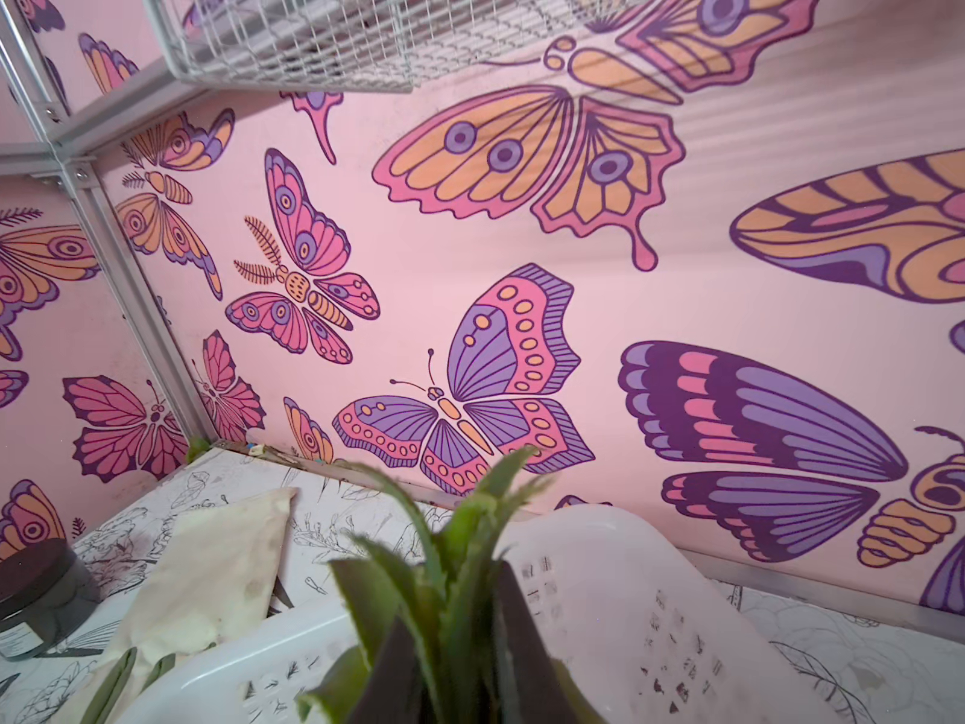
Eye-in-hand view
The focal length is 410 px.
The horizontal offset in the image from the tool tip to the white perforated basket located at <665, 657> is 9.6 cm right.
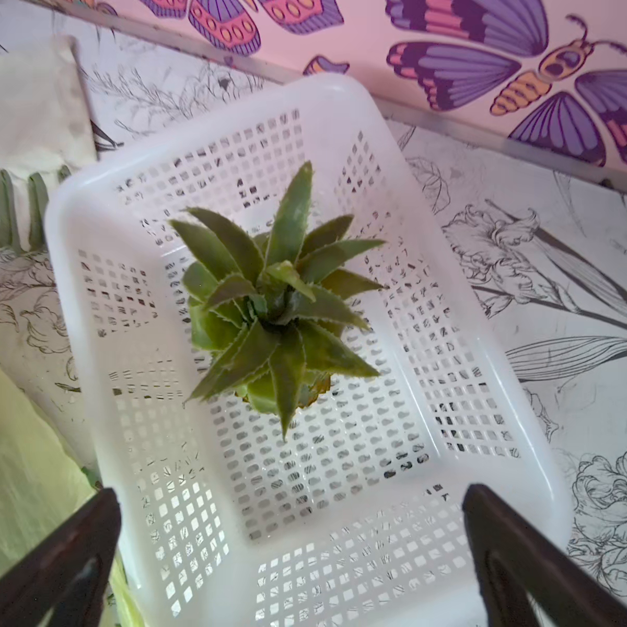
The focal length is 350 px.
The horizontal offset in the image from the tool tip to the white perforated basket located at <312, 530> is 1.6 cm right.
